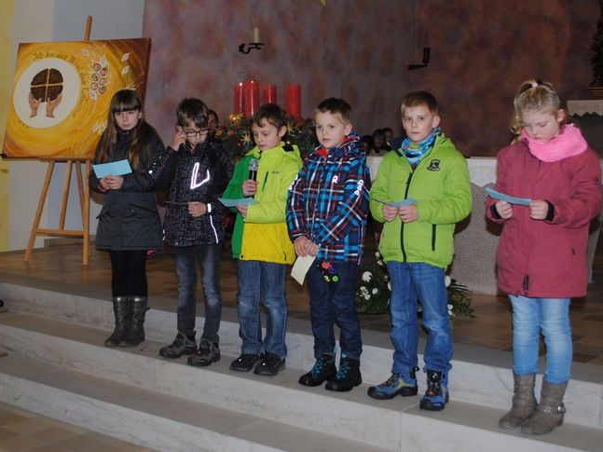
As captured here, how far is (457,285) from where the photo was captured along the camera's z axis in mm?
4710

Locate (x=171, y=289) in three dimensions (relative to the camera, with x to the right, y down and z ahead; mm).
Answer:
(-810, 394, 5181)

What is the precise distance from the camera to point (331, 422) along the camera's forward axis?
3.37 meters

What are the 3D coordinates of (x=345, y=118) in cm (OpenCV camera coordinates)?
(18, -43, 335)

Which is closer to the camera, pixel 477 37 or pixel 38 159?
pixel 38 159

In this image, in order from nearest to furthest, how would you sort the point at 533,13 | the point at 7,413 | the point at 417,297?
1. the point at 417,297
2. the point at 7,413
3. the point at 533,13

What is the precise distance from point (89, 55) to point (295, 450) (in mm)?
4150

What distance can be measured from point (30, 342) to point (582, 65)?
766 cm

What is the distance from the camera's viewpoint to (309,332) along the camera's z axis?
12.7ft

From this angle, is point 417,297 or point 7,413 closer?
point 417,297

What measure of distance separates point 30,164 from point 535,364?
5664mm

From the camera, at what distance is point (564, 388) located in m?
2.91

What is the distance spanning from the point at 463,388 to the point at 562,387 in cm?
50

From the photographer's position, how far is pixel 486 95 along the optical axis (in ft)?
35.3

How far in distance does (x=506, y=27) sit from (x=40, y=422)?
828cm

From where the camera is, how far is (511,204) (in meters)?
2.90

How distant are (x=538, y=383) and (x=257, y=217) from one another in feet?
4.26

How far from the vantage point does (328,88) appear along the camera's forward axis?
32.5 feet

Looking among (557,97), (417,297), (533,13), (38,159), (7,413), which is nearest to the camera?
(557,97)

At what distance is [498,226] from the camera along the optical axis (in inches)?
195

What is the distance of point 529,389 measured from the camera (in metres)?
2.98

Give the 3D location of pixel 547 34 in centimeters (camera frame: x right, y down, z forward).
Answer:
(300, -234, 1017)

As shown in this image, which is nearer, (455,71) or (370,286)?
(370,286)
